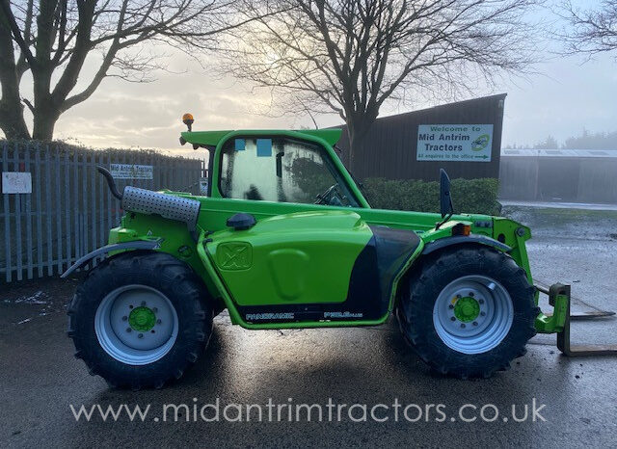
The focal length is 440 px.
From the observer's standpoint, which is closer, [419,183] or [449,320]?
[449,320]

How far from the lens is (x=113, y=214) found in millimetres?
8094

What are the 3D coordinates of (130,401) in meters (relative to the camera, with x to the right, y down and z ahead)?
(-1.31, 1.30, 3.23)

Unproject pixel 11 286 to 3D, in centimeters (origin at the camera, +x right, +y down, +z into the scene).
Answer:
(-459, 96, 677)

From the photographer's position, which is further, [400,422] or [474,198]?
[474,198]

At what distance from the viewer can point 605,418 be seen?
9.84 feet

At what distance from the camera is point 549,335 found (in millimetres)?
4586

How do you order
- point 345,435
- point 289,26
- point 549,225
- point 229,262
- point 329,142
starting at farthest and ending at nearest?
point 549,225 → point 289,26 → point 329,142 → point 229,262 → point 345,435

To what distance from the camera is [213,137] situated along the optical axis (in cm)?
412

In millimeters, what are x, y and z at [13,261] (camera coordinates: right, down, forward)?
(-4705, 593, 7000)

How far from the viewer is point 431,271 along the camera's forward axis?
3.41 m

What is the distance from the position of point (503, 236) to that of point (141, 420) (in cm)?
331

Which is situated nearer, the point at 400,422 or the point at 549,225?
the point at 400,422

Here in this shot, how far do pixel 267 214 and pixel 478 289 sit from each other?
1.87m

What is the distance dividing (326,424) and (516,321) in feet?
5.62

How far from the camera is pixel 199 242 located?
136 inches

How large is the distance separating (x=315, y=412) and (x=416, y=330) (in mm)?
991

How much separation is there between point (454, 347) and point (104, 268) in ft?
9.28

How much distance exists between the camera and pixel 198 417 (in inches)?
118

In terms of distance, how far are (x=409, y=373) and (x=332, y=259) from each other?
124 centimetres

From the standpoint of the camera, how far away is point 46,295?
6414 mm

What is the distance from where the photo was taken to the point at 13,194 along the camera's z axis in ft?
23.0

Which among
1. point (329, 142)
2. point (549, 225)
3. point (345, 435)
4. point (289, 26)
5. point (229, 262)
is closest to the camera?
point (345, 435)
